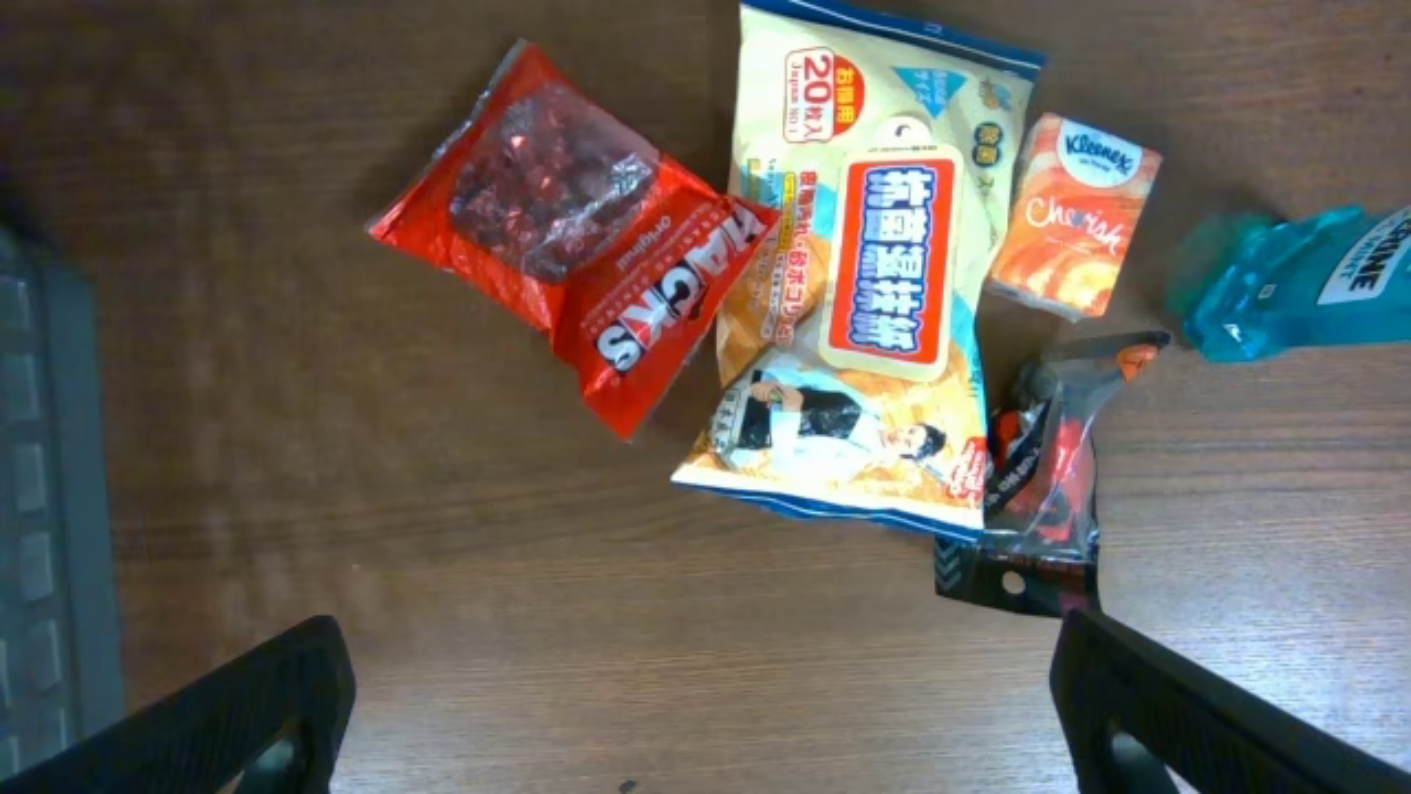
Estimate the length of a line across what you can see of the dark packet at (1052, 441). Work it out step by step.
Real size: about 12.0 cm
Edges: (1008, 608), (1079, 342)
Size in pixels = sqrt((1079 - 1008)^2 + (608 - 342)^2) = 275 px
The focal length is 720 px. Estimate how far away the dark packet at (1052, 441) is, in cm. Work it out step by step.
Depth = focal length * real size / size in pixels = 720 * 12.0 / 275 = 31.4 cm
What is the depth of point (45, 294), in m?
0.312
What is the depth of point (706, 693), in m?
0.336
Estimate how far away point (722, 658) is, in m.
0.335
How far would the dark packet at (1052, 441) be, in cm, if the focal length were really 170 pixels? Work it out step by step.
Depth = focal length * real size / size in pixels = 170 * 12.0 / 275 = 7.4 cm
